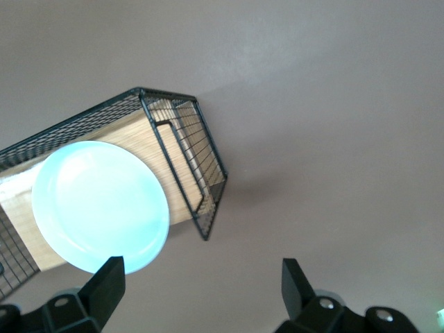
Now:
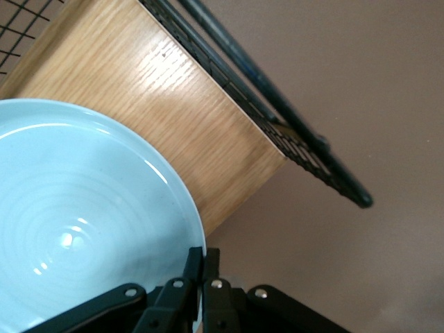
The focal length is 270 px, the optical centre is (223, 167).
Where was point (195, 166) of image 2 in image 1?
[171, 194]
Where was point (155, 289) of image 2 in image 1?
on the gripper
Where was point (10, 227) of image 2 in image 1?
[81, 186]
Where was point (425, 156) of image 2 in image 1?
[330, 237]
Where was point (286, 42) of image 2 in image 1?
[267, 134]
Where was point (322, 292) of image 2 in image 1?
[233, 294]
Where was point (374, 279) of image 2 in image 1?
[270, 301]
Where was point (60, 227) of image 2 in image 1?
[102, 195]
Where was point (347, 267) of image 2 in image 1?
[254, 285]
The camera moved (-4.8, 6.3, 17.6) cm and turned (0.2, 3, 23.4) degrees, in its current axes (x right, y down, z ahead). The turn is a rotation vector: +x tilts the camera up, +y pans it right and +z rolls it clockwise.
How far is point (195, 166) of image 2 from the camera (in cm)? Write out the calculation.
Match in image 1: (171, 194)
Lens distortion: small
Without the rotation = (171, 194) rotated by (-0.2, -3, -23.4) degrees = (172, 217)
Disparity in y = 217 - 166 = 51 px
Pixels from centre = 217 - 167 = 50 px
Depth = (focal length * move down - pixels from centre * move ahead) / disparity = (270 * 6.3 - 50 * 17.6) / 51 = (1701 - 880) / 51 = 821 / 51 = 16.1 cm
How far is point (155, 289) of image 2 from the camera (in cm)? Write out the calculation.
Match in image 1: it moves with the camera, so can't triangulate
Depth by eye ~ 12.3 cm
